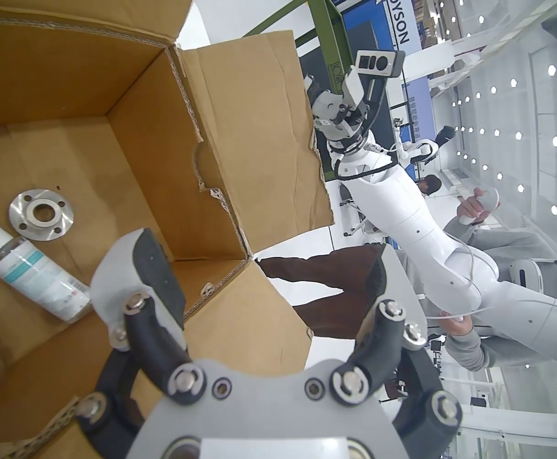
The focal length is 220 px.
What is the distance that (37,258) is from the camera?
0.183m

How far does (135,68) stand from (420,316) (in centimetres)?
30.3

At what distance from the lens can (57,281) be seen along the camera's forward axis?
0.192 meters

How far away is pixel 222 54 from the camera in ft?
0.733

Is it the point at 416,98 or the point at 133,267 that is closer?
the point at 133,267

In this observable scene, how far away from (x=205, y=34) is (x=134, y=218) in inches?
17.54

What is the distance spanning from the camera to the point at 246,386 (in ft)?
0.181

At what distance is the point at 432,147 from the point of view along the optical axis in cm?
259.2

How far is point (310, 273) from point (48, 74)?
1038 mm

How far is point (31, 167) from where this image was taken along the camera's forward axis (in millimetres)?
208

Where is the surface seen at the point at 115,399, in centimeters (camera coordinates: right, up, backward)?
(-5.3, -5.5, -6.3)

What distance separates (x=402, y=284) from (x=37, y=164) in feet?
1.156

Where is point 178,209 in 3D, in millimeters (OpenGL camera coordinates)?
(-132, 27, -283)

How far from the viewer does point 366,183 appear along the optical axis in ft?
1.429

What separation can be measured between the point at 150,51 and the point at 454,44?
5579mm

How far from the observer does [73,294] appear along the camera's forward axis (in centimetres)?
20.2

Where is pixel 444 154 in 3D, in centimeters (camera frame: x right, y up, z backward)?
(422.6, 191.1, -554.7)

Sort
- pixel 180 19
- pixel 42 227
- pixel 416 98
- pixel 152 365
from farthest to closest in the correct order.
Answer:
pixel 416 98 → pixel 42 227 → pixel 180 19 → pixel 152 365

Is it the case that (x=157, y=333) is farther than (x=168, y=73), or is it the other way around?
(x=168, y=73)

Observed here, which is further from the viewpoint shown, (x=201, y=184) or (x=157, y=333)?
(x=201, y=184)

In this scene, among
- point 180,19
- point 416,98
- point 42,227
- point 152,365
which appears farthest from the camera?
point 416,98

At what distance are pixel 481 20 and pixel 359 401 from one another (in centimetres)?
599.9

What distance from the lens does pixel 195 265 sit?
11.34 inches
